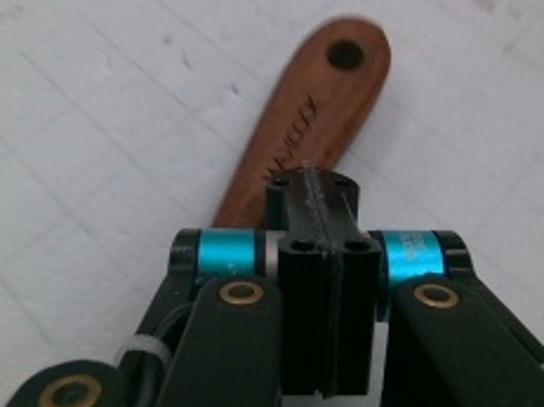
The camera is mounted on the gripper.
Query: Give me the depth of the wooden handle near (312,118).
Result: 11.4 cm.
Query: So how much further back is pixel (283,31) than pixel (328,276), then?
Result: 7.4 cm.
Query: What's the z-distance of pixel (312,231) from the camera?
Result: 7.7 cm.
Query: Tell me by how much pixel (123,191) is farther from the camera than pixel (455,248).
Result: 4.3 cm.
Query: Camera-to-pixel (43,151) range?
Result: 12.4 cm.
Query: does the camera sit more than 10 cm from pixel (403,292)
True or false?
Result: False.
